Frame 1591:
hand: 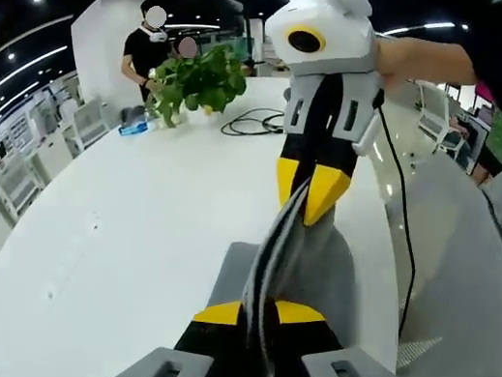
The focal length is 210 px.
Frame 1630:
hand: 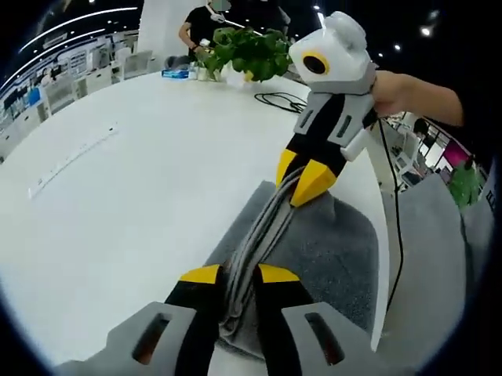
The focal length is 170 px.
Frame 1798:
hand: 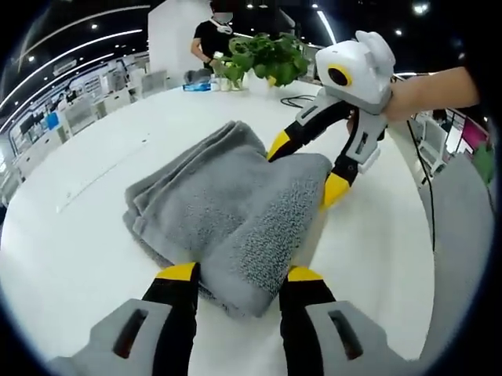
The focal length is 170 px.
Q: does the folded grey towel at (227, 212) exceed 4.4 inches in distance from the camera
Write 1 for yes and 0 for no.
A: 1
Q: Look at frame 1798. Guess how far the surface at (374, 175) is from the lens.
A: 9.7 inches
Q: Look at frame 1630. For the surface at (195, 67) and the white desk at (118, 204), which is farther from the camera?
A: the surface at (195, 67)
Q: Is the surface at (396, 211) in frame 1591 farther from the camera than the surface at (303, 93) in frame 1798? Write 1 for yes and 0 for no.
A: 0
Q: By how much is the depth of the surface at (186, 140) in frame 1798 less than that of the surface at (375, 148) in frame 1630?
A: 117.9 inches
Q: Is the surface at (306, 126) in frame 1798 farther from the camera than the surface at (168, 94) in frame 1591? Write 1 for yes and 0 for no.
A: 0
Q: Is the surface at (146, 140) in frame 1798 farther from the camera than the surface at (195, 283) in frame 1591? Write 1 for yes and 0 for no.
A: 1
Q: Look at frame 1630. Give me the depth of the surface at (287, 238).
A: 5.4 inches
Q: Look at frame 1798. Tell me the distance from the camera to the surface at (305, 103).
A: 22.1 inches
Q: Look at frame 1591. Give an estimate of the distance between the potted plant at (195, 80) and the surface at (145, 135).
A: 12.7 inches
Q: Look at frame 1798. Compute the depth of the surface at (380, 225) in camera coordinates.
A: 6.5 inches
